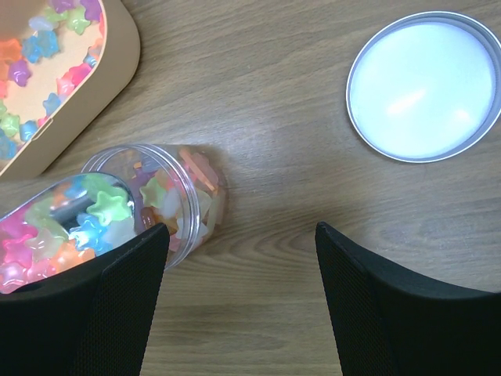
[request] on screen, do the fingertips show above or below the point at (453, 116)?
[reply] below
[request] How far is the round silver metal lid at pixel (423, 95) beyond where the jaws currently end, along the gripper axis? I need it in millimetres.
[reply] ~81 mm
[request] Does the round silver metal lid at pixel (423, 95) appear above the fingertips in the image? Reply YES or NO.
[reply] YES
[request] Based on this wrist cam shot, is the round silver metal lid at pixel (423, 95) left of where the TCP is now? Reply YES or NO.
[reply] NO
